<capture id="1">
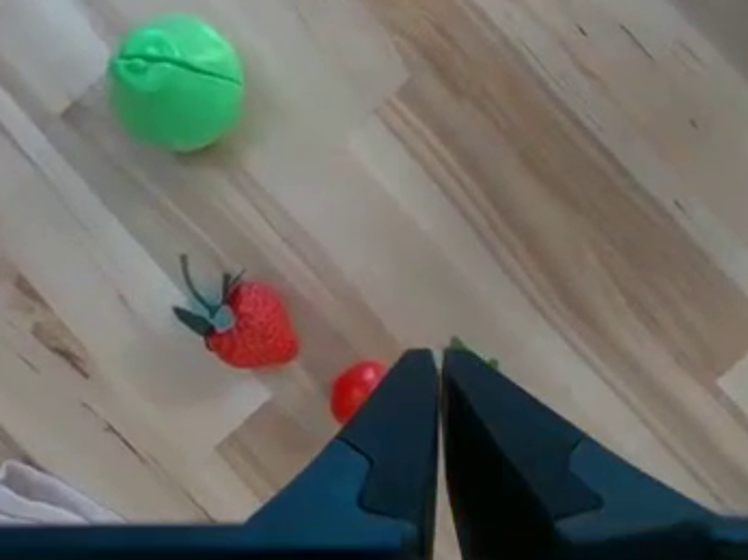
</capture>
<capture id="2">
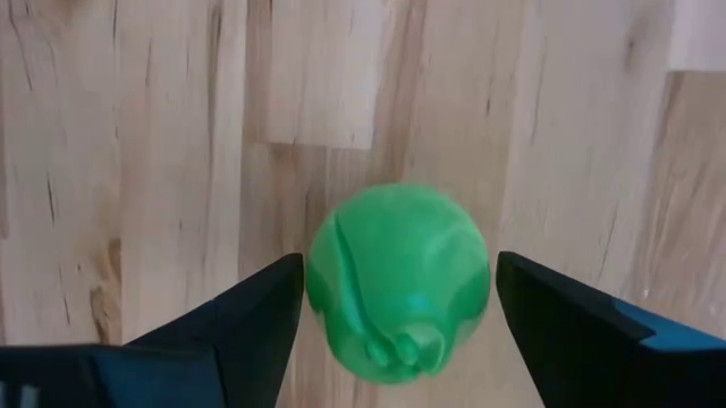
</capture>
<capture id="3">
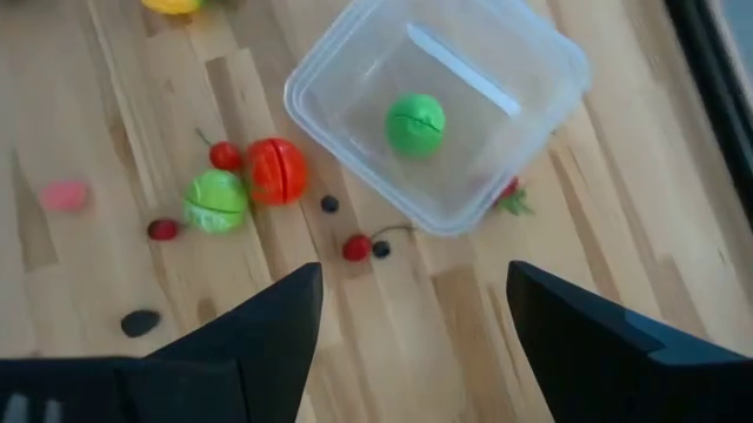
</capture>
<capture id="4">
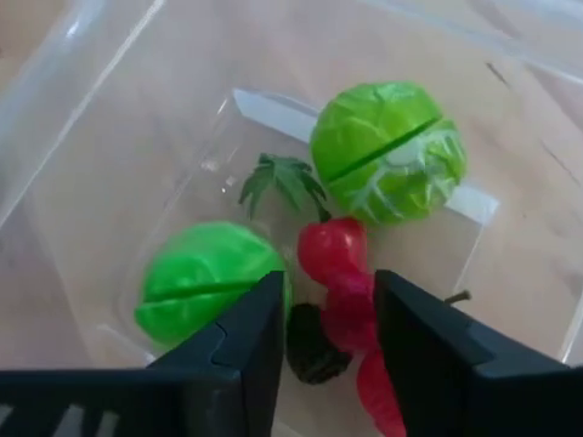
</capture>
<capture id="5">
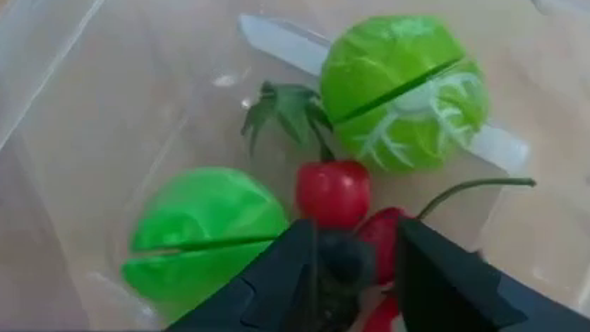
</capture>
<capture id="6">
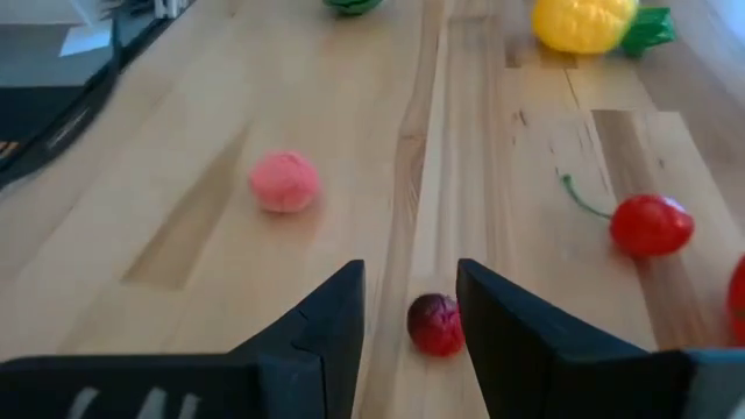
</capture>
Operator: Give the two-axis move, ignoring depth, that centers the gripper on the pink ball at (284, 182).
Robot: Slide 5.0 centimeters to the left and 1.0 centimeters up.
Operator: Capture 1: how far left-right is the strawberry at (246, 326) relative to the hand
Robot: For the strawberry at (246, 326): 5.8 centimeters to the left.
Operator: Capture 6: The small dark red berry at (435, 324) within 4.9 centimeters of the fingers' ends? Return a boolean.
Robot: True
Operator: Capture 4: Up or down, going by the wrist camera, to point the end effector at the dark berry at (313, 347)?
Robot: Needs to go down.
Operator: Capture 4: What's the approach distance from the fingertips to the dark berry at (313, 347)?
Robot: Around 1.1 centimeters to go.
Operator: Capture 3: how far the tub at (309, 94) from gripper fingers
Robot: The fingertips are 27.5 centimeters from the tub at (309, 94).
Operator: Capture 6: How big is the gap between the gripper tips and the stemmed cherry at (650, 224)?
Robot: Something like 9.5 centimeters.
